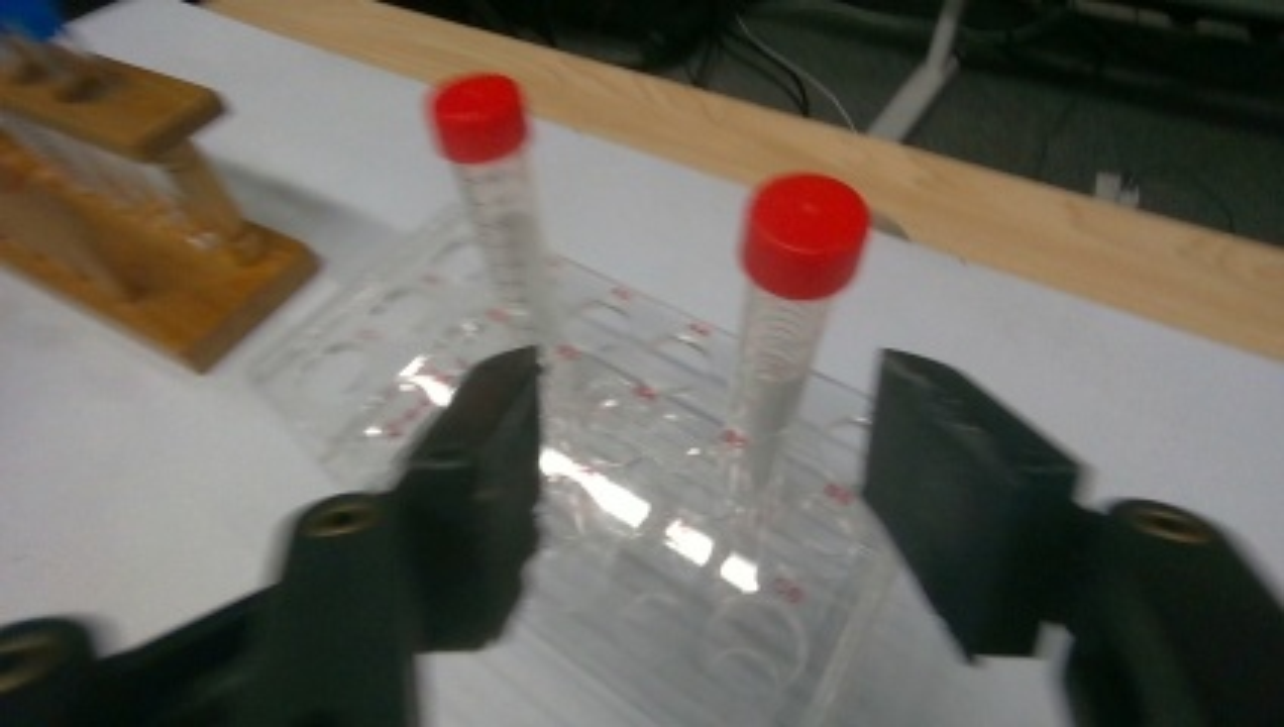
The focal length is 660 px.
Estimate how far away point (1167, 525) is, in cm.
6.4
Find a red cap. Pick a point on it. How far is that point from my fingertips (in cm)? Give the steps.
Where the fingertips would meet: at (693, 401), depth ≈ 11.2 cm
Red cap: at (810, 213), depth ≈ 10.8 cm
Ahead = object depth − fingertip depth = 10.8 − 11.2 = -0.4 cm
Right of the fingertips ≈ 1.9 cm
Down from the fingertips ≈ -3.1 cm
Total distance = √(ahead² + right² + down²) = √((-0.4)² + 1.9² + (-3.1)²) = 3.7 cm
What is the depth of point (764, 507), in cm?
13.8
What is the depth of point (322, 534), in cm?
6.2
